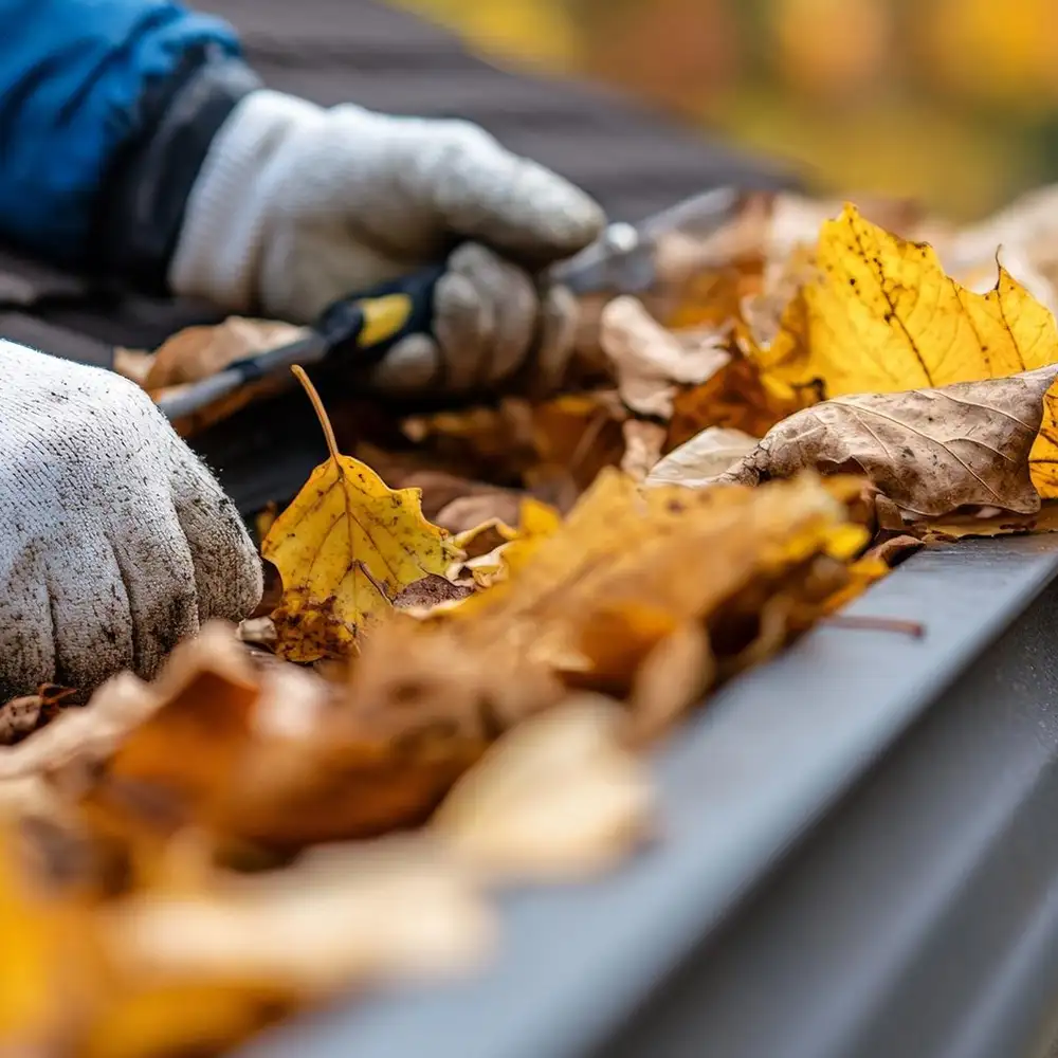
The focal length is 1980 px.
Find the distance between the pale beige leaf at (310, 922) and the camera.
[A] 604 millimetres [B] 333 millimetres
B
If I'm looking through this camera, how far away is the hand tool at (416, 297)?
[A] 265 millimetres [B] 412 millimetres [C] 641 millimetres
C
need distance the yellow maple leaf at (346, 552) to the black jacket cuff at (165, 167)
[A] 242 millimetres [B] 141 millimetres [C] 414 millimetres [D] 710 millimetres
A
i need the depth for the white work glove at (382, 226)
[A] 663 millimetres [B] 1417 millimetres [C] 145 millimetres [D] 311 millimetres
A
